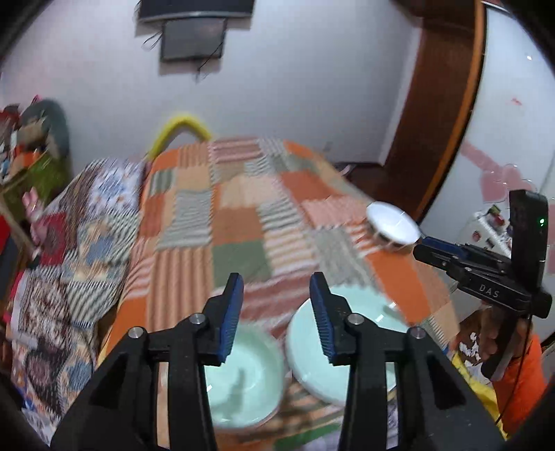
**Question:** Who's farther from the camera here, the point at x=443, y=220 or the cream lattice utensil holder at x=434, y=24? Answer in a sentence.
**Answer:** This photo doesn't show any cream lattice utensil holder.

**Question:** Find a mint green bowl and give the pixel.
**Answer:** x=243, y=382

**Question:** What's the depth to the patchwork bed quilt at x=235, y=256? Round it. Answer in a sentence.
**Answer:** Looking through the camera, the patchwork bed quilt at x=235, y=256 is about 41 centimeters away.

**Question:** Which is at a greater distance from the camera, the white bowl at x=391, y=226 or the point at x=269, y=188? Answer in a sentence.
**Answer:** Of the white bowl at x=391, y=226 and the point at x=269, y=188, the one sitting further away is the point at x=269, y=188.

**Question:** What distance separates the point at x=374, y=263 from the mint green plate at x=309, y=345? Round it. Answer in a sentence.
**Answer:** The estimated distance from the mint green plate at x=309, y=345 to the point at x=374, y=263 is 23 centimeters.

